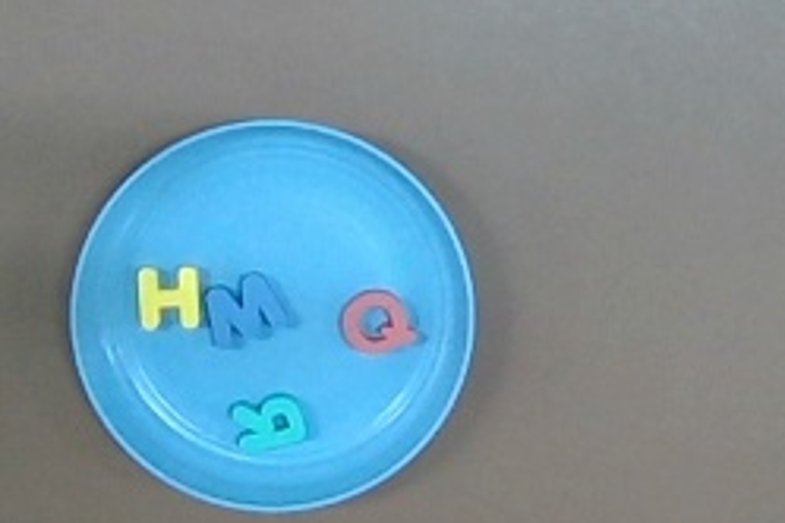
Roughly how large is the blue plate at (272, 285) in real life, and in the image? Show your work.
Actual size: about 19.8 cm
Edges: (74, 316), (474, 316)
Apparent size = 474 - 74 = 400 px
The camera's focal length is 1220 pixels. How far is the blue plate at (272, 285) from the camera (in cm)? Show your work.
Depth = focal length * actual size / apparent size = 1220 * 19.8 / 400 = 60.4 cm
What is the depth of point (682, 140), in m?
0.629
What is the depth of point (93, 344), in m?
0.604
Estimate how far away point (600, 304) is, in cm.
63.4
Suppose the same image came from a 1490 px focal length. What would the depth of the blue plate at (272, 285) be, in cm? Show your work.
Depth = focal length * actual size / apparent size = 1490 * 19.8 / 400 = 73.8 cm
